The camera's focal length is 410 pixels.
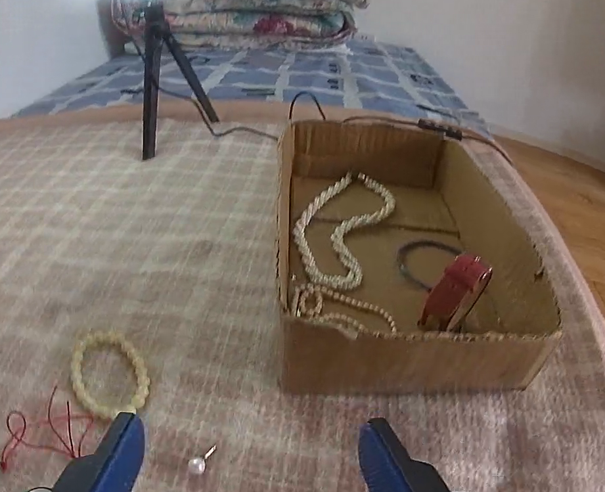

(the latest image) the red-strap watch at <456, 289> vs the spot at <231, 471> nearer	the spot at <231, 471>
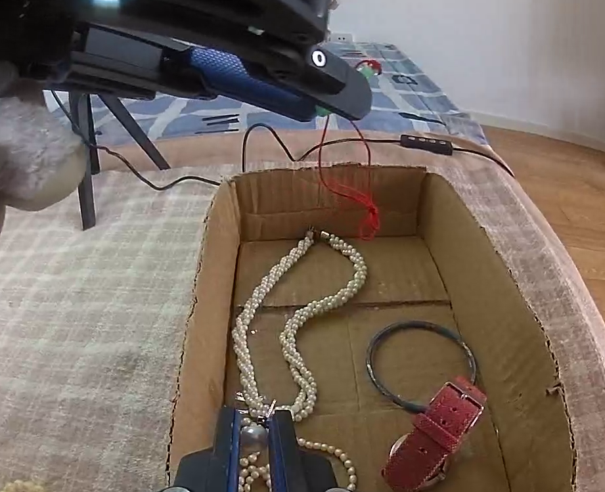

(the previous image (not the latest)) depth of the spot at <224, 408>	20.6 cm
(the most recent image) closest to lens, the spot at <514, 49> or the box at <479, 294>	the box at <479, 294>
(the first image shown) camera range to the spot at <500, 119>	161.0 cm
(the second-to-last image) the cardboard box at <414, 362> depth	19.2 cm
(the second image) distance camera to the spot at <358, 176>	31.2 cm
